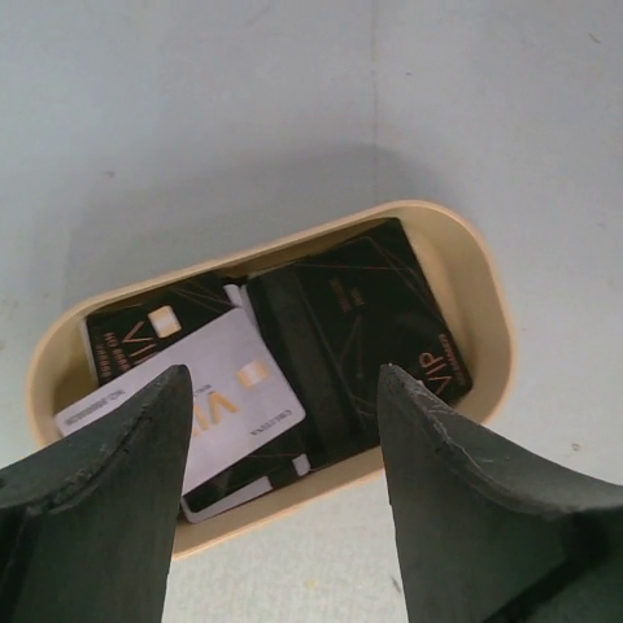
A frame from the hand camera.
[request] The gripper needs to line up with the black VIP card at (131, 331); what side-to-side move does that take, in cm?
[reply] left by 6.1 cm
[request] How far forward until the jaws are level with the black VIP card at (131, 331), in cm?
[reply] approximately 5.4 cm
